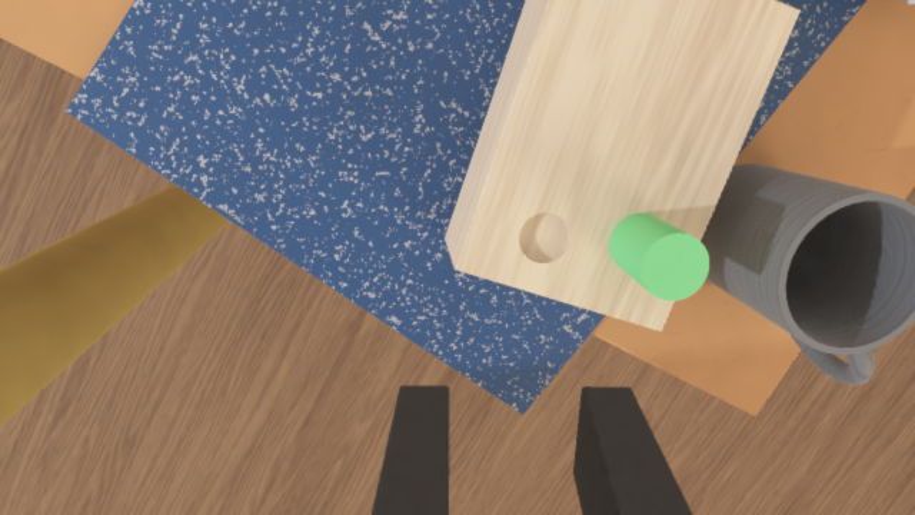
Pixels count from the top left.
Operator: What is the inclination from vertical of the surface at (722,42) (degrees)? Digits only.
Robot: 90
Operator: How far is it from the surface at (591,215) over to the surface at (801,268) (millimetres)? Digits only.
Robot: 138
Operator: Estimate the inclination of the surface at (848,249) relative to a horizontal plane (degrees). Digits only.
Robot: 90
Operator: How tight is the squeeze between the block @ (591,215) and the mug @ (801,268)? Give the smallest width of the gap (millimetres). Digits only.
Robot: 17
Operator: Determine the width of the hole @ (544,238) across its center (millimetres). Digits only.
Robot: 22
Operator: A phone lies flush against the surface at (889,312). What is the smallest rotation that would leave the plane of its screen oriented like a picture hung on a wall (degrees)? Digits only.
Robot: 0
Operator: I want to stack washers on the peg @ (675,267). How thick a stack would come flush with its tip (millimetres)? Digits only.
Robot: 39
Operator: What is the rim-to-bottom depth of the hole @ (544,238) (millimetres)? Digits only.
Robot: 4
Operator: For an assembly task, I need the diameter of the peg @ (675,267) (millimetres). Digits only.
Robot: 27
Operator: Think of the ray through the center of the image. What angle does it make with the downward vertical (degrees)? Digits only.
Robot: 16
